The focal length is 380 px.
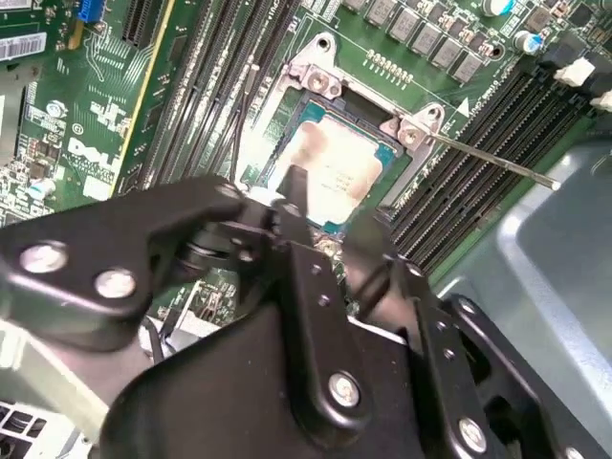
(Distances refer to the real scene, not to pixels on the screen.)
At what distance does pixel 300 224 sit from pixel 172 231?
0.135 feet

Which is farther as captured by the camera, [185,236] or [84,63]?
[84,63]

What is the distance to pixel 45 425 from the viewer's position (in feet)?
0.733

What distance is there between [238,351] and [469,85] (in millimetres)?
147

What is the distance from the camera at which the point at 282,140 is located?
173mm

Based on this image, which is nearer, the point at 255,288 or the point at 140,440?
the point at 140,440

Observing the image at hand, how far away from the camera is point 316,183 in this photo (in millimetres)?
177

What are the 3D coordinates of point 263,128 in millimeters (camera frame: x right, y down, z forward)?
(-19, -45, 171)

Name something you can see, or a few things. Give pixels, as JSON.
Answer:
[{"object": "thin lever", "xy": [488, 158]}]

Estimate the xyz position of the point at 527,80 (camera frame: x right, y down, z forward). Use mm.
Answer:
(91, -60, 154)

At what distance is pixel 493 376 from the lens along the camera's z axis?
0.097m

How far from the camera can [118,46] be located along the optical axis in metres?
0.157

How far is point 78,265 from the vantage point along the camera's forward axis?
0.062 m

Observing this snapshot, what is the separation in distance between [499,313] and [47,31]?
20.9 cm

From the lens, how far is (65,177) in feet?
0.625

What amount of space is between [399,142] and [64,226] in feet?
0.458

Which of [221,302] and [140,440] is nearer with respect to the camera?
[140,440]

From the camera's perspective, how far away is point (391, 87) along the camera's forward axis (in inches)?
6.31
